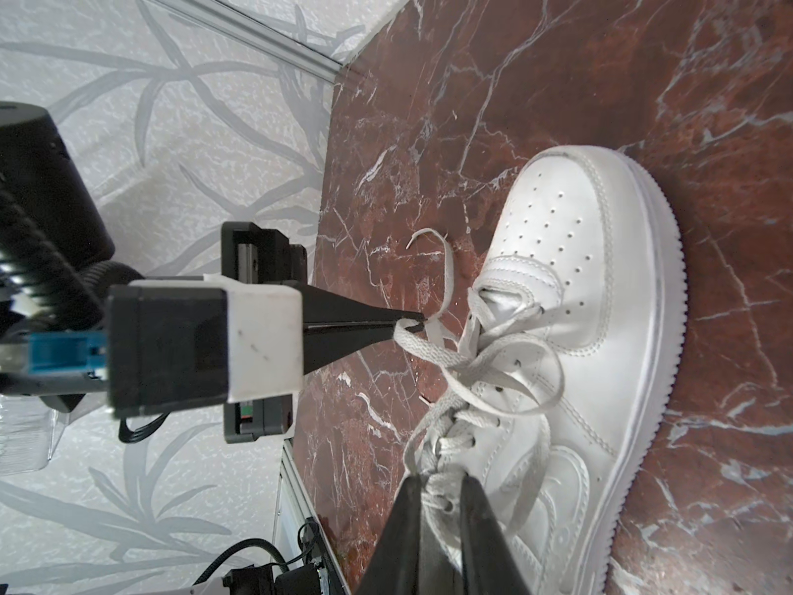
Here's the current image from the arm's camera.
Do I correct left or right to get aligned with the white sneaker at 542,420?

right

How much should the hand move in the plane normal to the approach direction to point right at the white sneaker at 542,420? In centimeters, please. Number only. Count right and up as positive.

(4.9, -2.5)

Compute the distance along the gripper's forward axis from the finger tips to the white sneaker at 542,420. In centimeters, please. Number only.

4.9

